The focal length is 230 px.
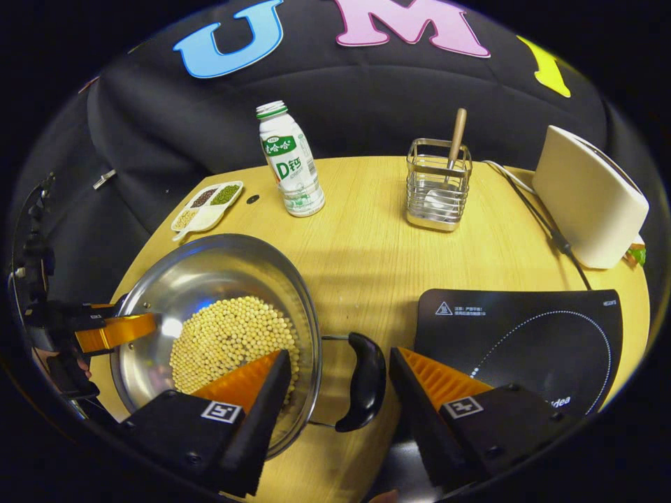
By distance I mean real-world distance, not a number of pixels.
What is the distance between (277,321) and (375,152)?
53.9cm

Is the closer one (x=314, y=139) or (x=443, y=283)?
(x=443, y=283)

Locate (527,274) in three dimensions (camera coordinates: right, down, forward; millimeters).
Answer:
(239, 31, 202)

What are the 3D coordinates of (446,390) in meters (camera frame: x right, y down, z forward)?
(0.054, 0.076, 0.079)

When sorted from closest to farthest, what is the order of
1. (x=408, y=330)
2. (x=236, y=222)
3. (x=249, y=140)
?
(x=408, y=330) < (x=236, y=222) < (x=249, y=140)

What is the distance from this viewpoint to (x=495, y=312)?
0.144 metres

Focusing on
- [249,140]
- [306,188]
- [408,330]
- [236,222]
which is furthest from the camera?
[249,140]

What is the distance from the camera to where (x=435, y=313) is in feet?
0.524

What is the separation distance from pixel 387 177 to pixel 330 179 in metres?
0.113

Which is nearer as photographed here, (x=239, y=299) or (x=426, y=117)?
(x=239, y=299)

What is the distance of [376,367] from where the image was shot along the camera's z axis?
0.426 feet

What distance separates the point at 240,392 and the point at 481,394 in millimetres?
113

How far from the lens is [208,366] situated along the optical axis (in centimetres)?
18.3

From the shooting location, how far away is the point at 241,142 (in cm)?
53.2

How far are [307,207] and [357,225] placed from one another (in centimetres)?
8.6

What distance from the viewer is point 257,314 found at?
0.215 meters

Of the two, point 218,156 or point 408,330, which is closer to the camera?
point 408,330

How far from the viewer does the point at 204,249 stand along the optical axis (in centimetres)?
22.7

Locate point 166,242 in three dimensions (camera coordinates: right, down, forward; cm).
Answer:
(-36.3, -2.6, 38.3)

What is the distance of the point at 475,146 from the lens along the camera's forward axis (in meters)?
0.449

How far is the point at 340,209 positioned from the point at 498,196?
0.921 ft

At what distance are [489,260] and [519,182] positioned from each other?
9.36 inches

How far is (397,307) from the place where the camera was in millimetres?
223
